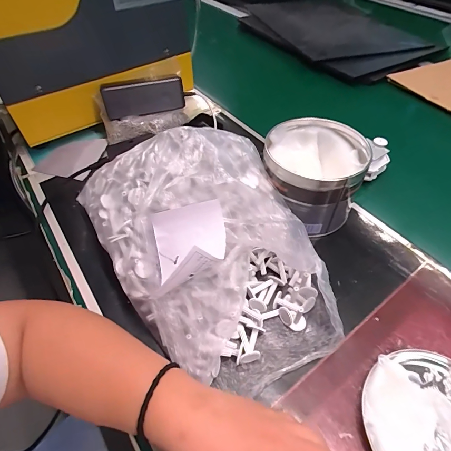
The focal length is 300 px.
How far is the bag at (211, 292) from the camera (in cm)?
33.4
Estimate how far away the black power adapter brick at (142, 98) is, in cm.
49.9
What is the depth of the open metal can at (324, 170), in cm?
40.7
